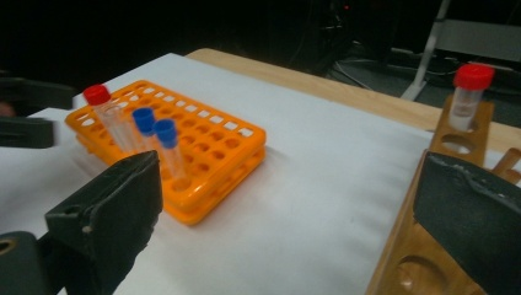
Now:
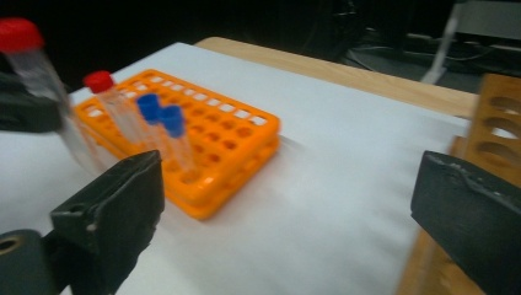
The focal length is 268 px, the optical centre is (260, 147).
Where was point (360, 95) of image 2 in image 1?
[342, 109]
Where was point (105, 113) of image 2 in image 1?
[98, 122]
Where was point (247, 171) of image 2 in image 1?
[234, 180]
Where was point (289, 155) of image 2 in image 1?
[274, 165]
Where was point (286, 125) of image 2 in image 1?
[272, 137]
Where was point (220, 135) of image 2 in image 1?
[209, 146]
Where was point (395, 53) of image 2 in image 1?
[379, 66]
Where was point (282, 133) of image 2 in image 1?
[268, 144]
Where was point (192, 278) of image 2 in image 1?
[181, 281]
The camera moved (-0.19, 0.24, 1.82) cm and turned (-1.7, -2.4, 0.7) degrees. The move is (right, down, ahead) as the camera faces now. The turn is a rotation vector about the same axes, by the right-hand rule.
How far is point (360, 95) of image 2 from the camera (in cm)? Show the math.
Match in image 1: (342, 109)
Lens distortion: small
Corrected for the turn = (342, 109) rotated by (1.7, 2.4, -0.7) degrees = (354, 99)
Parallax in x = 354 - 360 = -6 px, too small to triangulate
Depth ≈ 36.8 cm
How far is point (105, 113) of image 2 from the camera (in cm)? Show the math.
Match in image 1: (98, 122)
Lens distortion: small
Corrected for the turn = (98, 122) rotated by (1.7, 2.4, -0.7) degrees = (112, 117)
Parallax in x = 112 - 105 = 7 px, too small to triangulate
Depth ≈ 31.3 cm
